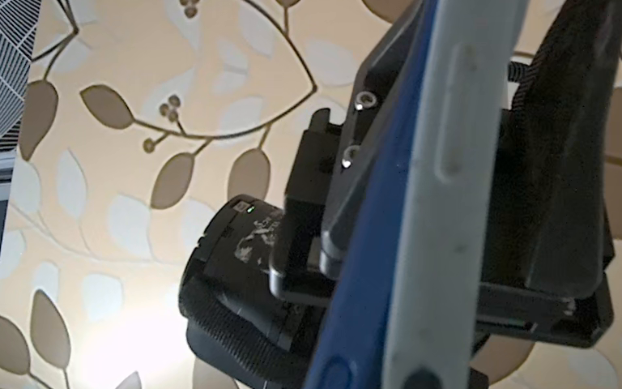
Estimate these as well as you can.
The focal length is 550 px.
Prompt: distance camera the spot at pixel (479,35)
I need it in cm. Reply in plain English.
Response: I'd estimate 6.3 cm.

Prompt: The surface at (252,123): how much farther than the surface at (257,304)? I need it in cm. Reply in plain English.
Response: About 45.7 cm.

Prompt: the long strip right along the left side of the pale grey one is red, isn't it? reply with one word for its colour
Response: blue

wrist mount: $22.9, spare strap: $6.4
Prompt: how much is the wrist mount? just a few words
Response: $22.9

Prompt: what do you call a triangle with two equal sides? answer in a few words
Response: an isosceles triangle

Prompt: Report the depth value at the spot at pixel (348,327). I need it in cm. Reply in plain English.
Response: About 7.2 cm.

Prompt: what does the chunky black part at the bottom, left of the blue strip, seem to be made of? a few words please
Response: black plastic, it seems

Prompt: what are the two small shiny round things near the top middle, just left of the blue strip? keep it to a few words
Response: screws or bolts

Prompt: Quick one: depth of the surface at (180,376)? I need it in cm. Reply in plain English.
Response: That's 77.4 cm.

